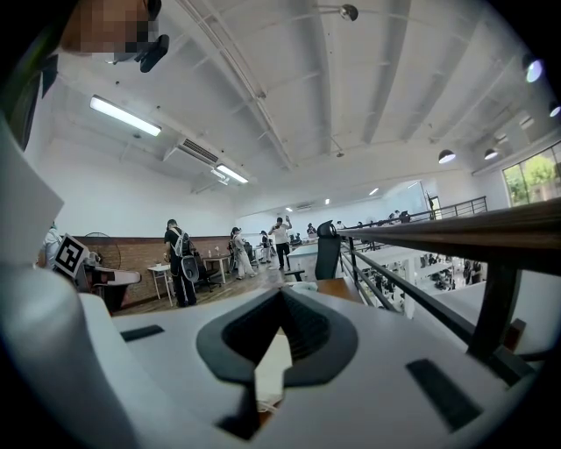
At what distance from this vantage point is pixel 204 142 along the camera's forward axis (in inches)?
92.33

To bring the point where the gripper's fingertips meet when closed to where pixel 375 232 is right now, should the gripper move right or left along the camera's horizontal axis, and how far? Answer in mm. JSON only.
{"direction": "right", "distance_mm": 466}

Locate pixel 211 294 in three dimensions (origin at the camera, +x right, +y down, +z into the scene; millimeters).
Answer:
(-1508, 1584, 2488)

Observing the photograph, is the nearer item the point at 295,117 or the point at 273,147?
the point at 295,117

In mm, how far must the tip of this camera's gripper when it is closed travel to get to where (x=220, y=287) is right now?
3569

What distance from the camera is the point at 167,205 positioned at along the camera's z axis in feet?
8.84

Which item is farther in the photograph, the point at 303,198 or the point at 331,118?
the point at 303,198

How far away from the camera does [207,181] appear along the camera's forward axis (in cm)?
342.7

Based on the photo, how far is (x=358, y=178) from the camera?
3.63m

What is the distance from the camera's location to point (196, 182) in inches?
138.47

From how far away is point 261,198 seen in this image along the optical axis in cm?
466.5

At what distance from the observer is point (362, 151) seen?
3534mm

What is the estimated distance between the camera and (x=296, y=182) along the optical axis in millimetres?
4255

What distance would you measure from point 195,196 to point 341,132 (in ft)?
14.94

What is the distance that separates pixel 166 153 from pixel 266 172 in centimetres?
296.1

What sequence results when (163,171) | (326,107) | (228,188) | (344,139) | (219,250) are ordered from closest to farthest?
(326,107) → (163,171) → (344,139) → (219,250) → (228,188)

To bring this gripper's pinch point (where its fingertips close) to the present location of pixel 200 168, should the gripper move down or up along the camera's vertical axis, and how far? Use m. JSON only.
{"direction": "up", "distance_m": 1.200}

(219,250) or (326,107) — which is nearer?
(326,107)

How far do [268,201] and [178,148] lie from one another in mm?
3193

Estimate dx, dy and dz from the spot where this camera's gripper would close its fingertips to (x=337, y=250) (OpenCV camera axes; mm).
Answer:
(484, 182, 924)

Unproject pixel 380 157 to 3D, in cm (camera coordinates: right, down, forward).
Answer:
(318.7, -205.6, 333.7)

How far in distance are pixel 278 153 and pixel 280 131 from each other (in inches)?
28.67

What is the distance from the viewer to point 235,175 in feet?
10.35

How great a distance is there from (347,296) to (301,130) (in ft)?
11.21

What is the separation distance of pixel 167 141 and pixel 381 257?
5835mm

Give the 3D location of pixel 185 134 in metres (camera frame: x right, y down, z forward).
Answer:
(-1.792, -1.652, 1.890)

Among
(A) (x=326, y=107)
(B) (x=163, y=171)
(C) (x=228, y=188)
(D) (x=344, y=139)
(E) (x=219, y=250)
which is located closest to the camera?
(A) (x=326, y=107)
